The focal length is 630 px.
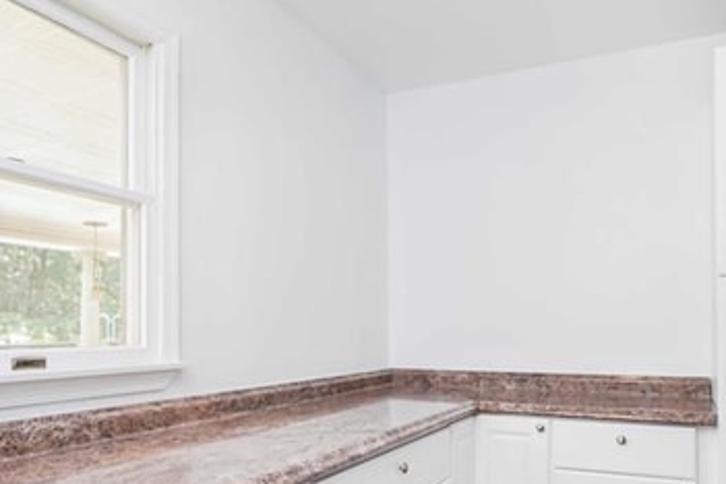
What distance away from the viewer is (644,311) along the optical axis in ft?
8.57

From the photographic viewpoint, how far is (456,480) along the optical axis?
6.88ft

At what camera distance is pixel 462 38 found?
2.68 metres

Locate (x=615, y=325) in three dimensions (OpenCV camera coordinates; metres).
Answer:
(1.05, 0.36, 2.65)

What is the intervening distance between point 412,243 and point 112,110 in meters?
1.67

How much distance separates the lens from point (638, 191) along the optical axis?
269 centimetres

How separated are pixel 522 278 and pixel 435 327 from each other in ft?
1.53

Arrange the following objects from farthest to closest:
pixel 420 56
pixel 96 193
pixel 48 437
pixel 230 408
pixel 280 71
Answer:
pixel 420 56
pixel 280 71
pixel 230 408
pixel 96 193
pixel 48 437

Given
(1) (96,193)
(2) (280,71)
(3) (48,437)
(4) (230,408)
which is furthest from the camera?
(2) (280,71)

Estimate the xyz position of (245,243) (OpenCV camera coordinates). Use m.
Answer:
(-0.40, 0.01, 2.13)

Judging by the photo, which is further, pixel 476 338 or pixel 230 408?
pixel 476 338

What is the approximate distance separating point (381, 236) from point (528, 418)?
46.8 inches

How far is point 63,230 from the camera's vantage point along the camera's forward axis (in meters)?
1.59

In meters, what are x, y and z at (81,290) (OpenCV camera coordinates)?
(-0.72, 0.13, 1.61)

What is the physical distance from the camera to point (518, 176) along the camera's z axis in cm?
293

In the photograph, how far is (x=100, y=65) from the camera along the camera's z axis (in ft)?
5.78

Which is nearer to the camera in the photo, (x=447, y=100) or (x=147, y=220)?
(x=147, y=220)

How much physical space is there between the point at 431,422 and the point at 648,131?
1.62m

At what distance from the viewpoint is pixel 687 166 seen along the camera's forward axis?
2.62 metres

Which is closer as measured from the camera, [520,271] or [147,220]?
[147,220]

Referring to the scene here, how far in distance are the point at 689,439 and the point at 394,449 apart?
108 centimetres

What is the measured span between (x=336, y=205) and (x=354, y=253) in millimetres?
244

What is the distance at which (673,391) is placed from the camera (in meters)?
2.50
